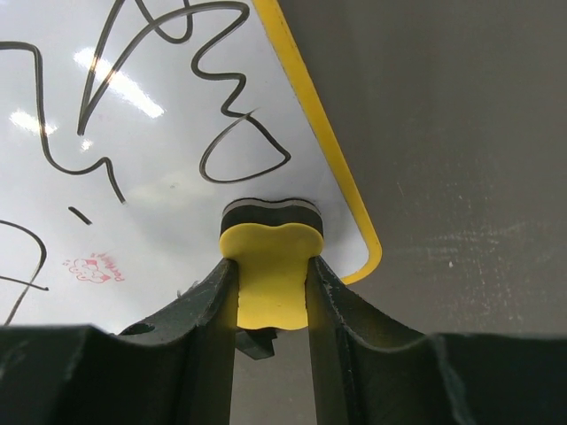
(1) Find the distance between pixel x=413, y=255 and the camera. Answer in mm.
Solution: 186 mm
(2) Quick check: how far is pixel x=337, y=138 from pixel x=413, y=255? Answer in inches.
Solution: 2.9 in
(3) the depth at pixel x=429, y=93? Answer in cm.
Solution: 17.3 cm
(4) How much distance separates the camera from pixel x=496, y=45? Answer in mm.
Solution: 163 mm
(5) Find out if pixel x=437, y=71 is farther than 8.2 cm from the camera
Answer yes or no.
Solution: Yes
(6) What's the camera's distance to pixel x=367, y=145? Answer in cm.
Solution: 18.4 cm
